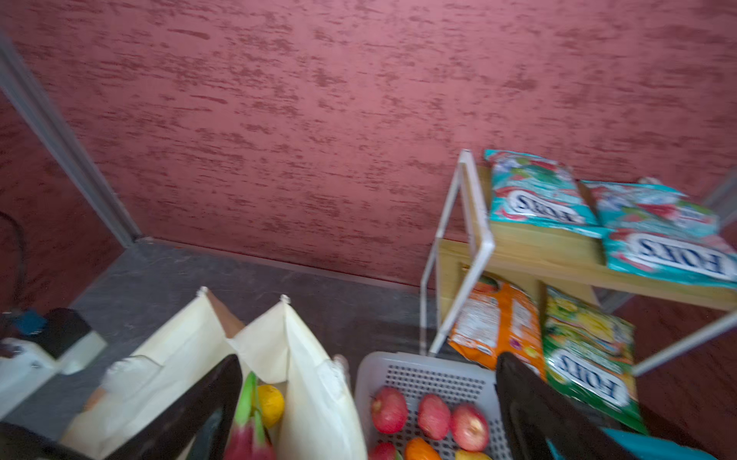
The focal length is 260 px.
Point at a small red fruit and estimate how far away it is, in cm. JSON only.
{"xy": [469, 427], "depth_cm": 41.4}
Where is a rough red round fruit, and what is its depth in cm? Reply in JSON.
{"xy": [390, 411], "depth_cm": 41.5}
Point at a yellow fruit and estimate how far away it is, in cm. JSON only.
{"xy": [270, 395], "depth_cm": 40.5}
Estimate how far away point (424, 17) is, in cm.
32.3
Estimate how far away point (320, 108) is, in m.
0.416
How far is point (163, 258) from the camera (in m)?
0.665
